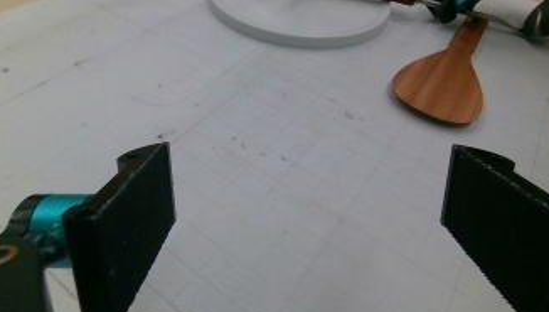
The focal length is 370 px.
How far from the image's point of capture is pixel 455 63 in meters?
0.348

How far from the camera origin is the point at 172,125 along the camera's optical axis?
269mm

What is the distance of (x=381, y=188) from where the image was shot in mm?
247

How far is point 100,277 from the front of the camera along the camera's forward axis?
0.066 m

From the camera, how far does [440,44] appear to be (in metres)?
0.385

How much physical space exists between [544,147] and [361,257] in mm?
195

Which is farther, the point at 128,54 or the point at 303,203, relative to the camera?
the point at 128,54

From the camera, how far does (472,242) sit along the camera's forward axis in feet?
0.304

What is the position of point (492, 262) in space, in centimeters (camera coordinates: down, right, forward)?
(2.5, 5.1, 8.5)

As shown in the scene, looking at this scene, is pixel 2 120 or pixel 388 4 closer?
pixel 2 120

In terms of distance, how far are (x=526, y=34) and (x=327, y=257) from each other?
38.0 centimetres

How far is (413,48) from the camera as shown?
376 millimetres

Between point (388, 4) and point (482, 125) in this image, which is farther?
point (388, 4)

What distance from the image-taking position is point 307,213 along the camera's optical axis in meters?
0.229

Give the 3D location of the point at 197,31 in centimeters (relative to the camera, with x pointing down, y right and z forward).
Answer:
(-12.4, -7.6, 36.0)

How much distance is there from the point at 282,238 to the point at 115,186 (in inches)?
5.96

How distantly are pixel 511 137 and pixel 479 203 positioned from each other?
0.824 feet

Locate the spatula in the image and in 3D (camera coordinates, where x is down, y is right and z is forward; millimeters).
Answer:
(442, 83), at (-64, 149, 323)
